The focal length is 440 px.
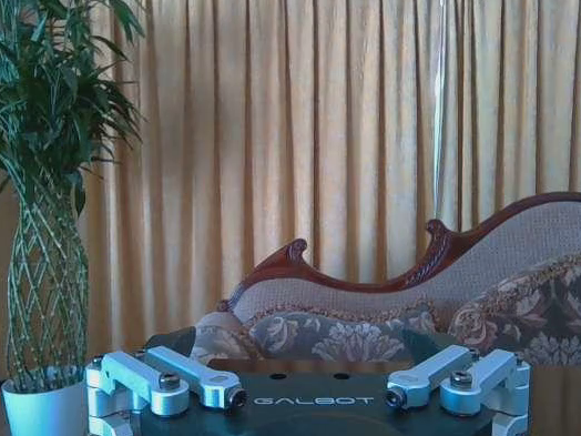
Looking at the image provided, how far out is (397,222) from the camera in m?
2.312

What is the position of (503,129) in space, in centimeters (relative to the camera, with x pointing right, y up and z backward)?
(112.1, 46.5, -233.5)

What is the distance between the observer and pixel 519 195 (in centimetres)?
229.1

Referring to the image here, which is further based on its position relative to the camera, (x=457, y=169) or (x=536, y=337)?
(x=457, y=169)

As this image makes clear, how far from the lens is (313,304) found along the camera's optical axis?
167.8 cm

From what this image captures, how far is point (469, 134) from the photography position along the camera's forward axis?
2.315 metres

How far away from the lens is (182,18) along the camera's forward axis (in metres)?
2.347

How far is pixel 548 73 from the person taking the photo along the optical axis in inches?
91.03

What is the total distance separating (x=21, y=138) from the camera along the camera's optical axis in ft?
5.259

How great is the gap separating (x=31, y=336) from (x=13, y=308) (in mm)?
129

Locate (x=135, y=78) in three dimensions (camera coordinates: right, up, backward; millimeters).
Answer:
(-839, 757, -2363)

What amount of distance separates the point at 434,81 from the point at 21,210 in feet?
6.622

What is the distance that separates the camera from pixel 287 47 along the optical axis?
7.688ft

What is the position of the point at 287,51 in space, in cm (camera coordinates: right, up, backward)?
(-1.6, 88.1, -234.4)

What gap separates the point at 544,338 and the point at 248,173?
1.557m

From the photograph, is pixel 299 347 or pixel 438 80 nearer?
pixel 299 347

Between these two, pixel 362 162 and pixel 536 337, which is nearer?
pixel 536 337

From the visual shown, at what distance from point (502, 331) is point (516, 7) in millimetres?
1740

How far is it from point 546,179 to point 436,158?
59.6 centimetres

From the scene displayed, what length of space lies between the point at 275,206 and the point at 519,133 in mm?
1331

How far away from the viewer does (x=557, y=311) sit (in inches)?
58.50
